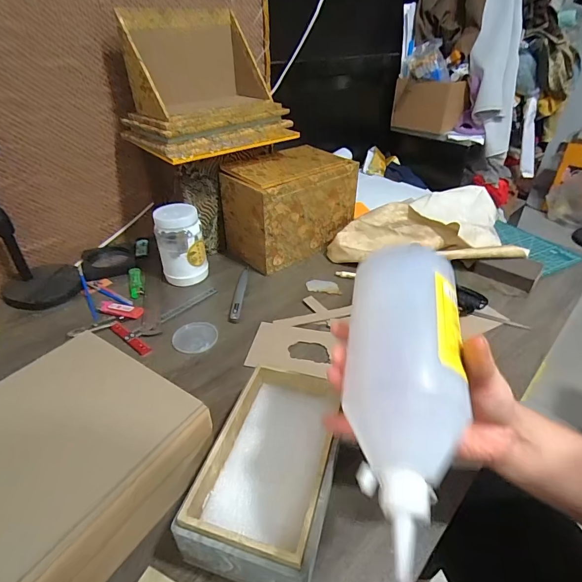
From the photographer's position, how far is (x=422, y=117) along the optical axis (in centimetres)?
122.2

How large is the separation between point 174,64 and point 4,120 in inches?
11.37

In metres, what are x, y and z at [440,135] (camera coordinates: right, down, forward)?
(0.509, -0.531, 1.249)

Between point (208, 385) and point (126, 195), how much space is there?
452 mm

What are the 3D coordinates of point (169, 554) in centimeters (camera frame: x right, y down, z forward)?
(-10.6, 23.0, 32.9)

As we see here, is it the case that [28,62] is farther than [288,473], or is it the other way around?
[28,62]

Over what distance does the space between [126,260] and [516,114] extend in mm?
1442

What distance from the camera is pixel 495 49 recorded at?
1.163 m

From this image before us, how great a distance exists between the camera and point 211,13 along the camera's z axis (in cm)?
63.4

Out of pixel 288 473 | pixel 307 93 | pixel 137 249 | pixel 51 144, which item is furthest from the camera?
pixel 307 93

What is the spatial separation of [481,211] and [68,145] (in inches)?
31.55

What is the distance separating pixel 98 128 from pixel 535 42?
53.08 inches

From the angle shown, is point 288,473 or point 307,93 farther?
point 307,93

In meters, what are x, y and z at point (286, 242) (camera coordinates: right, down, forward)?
(-0.008, -0.089, 0.681)

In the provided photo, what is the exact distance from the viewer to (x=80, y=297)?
2.041 ft

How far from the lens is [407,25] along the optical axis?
1.141m

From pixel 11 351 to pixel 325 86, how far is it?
96.9 centimetres

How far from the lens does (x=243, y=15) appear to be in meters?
0.729

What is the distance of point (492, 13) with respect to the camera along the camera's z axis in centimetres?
111.9

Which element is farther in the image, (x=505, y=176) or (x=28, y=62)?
(x=505, y=176)

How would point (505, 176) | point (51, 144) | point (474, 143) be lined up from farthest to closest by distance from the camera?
1. point (505, 176)
2. point (474, 143)
3. point (51, 144)

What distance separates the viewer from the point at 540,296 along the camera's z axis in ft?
2.066

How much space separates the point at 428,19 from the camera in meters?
1.122
